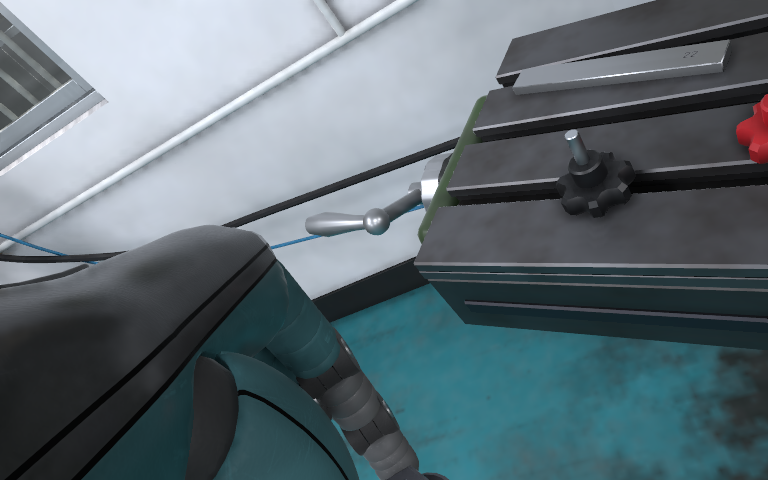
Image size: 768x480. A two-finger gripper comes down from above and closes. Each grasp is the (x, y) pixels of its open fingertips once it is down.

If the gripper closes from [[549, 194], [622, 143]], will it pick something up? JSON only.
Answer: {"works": true}

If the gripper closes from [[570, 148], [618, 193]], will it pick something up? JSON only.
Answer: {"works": true}

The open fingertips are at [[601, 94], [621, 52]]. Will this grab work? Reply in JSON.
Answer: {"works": true}

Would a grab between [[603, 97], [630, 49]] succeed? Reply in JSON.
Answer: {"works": true}

